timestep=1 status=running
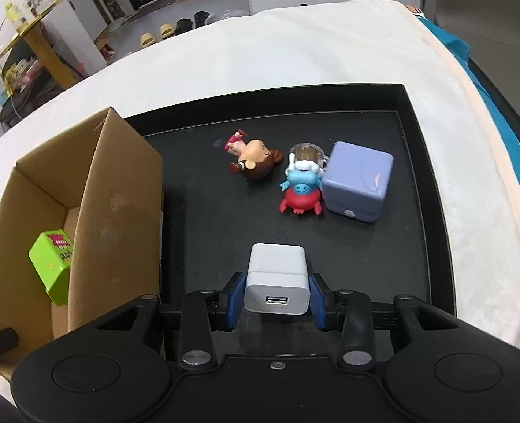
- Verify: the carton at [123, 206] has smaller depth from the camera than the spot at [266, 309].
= No
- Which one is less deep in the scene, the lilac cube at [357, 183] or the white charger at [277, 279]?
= white charger
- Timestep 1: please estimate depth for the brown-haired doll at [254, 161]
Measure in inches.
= 7.8
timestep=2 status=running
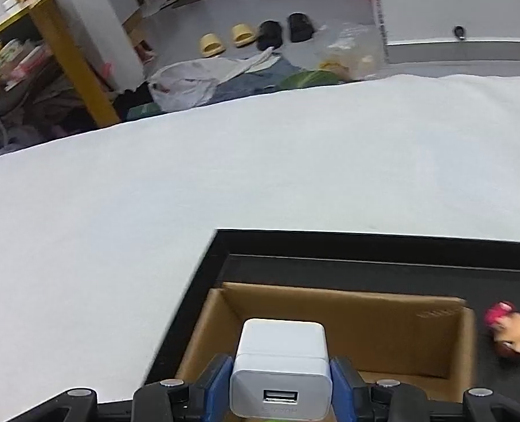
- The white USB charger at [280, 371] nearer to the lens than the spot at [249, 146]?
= Yes
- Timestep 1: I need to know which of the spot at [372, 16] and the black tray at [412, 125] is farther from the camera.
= spot at [372, 16]
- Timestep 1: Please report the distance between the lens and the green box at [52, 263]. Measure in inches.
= 6.4
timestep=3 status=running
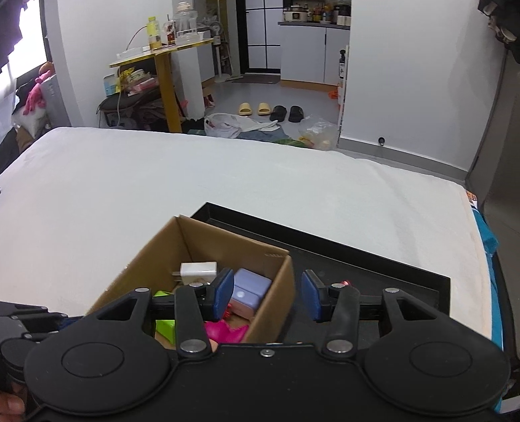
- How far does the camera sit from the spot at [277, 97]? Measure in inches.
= 79.3
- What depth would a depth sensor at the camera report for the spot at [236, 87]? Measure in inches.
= 92.5
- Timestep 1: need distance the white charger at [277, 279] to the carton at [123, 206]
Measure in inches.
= 4.0
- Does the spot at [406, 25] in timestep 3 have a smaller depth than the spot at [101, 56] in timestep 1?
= Yes
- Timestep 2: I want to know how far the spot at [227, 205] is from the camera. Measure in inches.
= 16.9
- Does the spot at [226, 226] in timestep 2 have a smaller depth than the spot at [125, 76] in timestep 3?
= Yes
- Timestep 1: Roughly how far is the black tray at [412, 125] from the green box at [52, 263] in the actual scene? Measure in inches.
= 11.9
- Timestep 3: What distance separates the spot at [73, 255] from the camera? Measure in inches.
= 13.4
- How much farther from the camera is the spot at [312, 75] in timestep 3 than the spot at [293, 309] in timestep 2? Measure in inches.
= 74.0
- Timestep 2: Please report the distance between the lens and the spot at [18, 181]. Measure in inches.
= 25.4
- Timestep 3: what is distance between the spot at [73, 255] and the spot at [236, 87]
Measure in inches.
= 95.6
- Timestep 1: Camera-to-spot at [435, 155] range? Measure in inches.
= 7.3
